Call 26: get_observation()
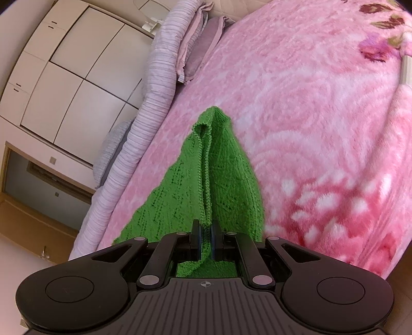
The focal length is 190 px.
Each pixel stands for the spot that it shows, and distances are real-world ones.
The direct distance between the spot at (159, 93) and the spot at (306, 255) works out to 0.833 m.
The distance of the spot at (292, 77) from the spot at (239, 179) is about 0.184 m.
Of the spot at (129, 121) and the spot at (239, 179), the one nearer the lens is the spot at (239, 179).
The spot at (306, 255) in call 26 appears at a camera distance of 0.069 m.
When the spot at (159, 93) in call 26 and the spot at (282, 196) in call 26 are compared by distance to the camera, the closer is the spot at (282, 196) in call 26.
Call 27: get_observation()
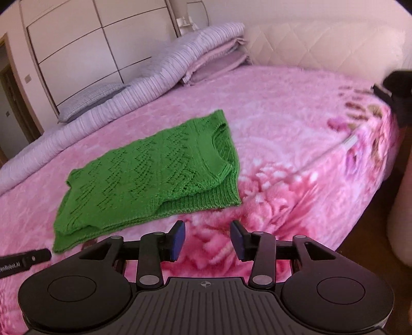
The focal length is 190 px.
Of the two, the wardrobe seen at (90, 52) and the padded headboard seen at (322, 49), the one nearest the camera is the padded headboard.
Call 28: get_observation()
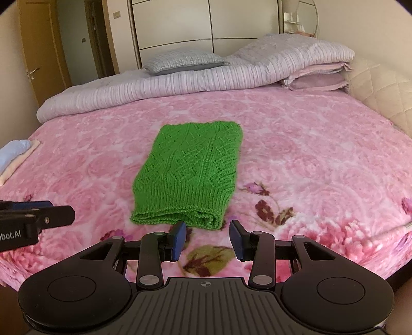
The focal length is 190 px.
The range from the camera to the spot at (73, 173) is 0.440 m.
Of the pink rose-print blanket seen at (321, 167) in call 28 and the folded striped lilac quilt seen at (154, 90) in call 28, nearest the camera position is the pink rose-print blanket.
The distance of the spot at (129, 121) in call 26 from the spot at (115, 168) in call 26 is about 0.278 m.
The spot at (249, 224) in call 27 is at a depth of 0.231 m.
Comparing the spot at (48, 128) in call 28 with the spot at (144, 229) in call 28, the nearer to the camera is the spot at (144, 229) in call 28.
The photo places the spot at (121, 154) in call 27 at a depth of 0.403 m.
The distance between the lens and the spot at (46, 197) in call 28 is 0.363 m.
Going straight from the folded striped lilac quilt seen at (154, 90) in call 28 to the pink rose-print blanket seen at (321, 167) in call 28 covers 0.793 m.
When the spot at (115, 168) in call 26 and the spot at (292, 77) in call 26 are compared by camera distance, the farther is the spot at (115, 168) in call 26.
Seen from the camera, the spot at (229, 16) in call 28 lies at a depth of 1.539 m.
